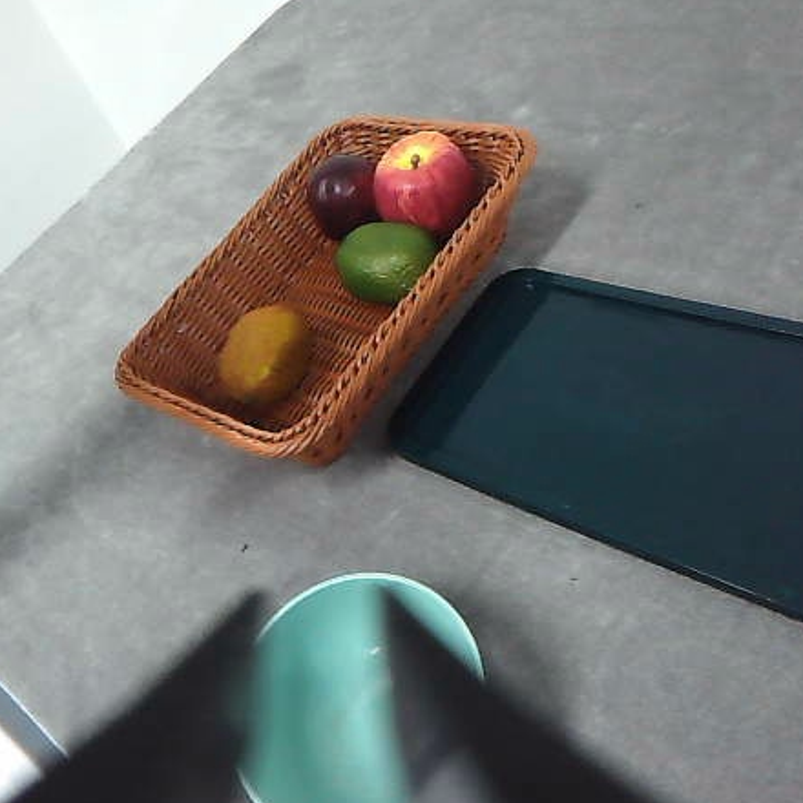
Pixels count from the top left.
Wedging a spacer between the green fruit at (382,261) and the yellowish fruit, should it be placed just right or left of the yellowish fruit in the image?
right
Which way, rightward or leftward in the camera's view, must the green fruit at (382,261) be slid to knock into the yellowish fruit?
leftward
